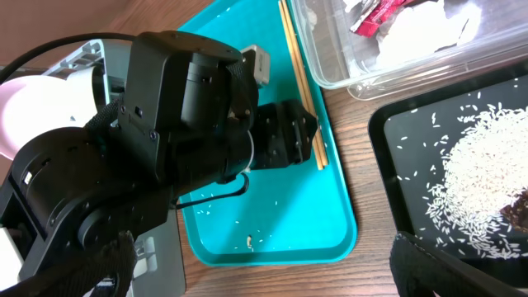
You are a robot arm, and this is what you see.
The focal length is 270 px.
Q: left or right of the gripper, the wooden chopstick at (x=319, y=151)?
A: right
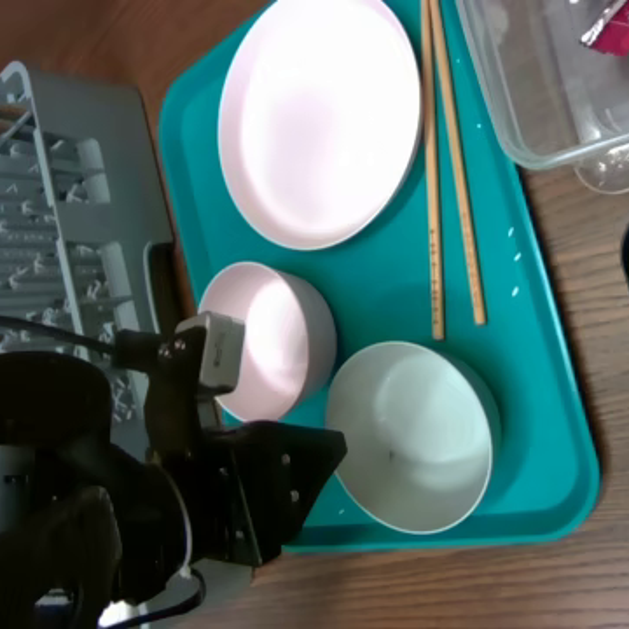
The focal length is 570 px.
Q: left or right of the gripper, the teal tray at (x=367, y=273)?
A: left
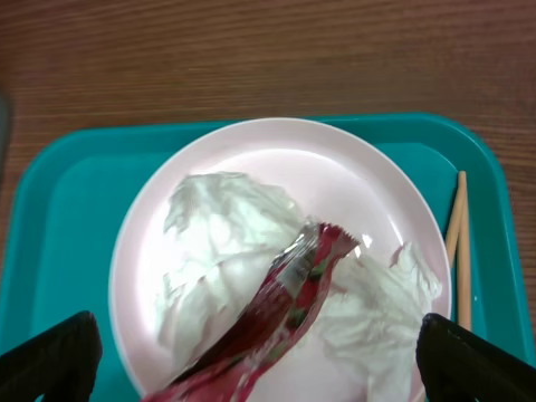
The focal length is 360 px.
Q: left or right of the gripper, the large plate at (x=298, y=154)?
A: right
